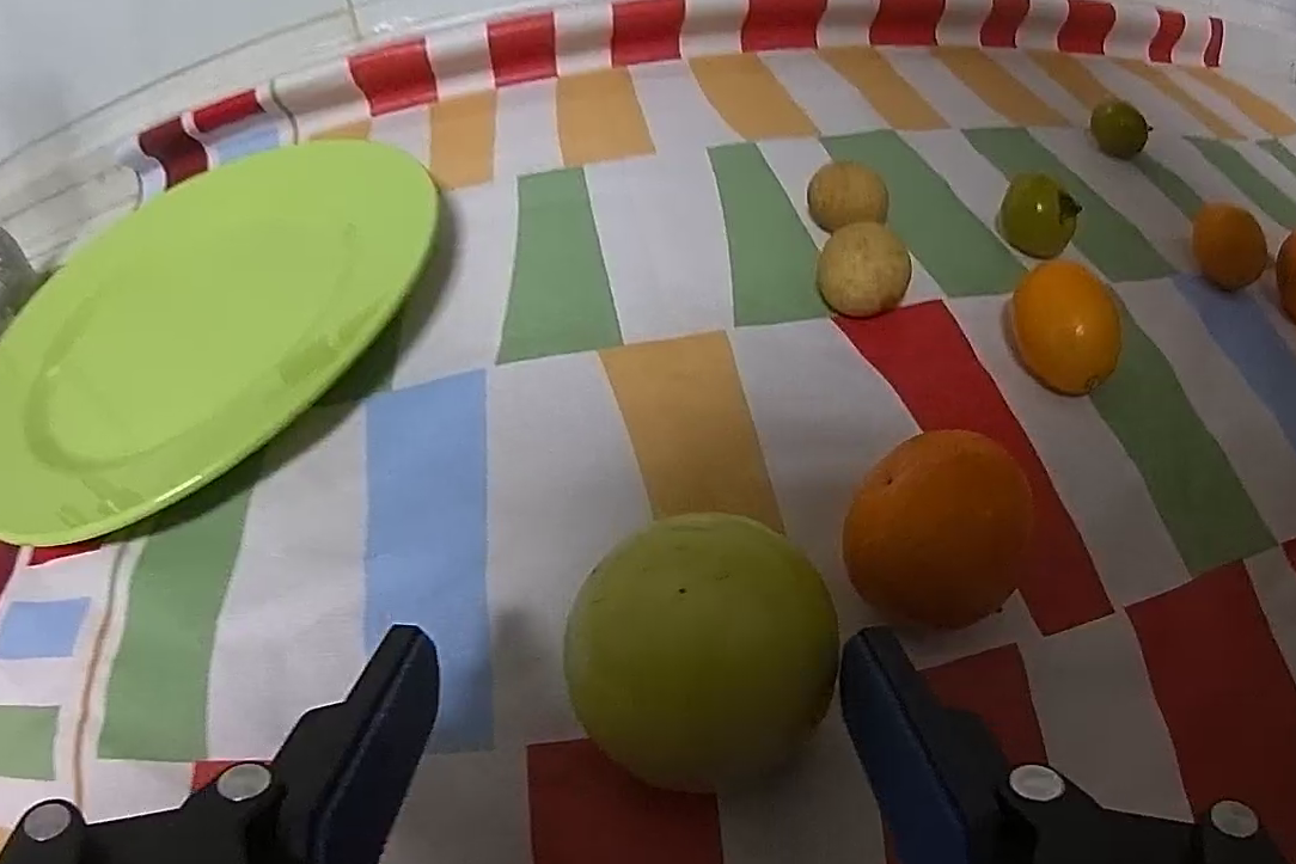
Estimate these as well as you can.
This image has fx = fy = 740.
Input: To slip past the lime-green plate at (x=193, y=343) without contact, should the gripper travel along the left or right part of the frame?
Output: Right
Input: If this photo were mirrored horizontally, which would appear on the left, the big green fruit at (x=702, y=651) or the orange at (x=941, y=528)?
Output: The orange
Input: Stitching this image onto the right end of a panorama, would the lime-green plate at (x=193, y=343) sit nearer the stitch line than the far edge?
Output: Yes
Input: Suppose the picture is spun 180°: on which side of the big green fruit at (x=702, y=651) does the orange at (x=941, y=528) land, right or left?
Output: Left
